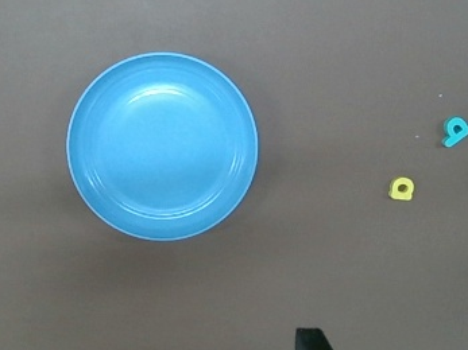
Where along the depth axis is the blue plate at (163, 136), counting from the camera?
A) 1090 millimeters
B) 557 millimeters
B
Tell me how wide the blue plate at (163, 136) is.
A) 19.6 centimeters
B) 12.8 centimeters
A
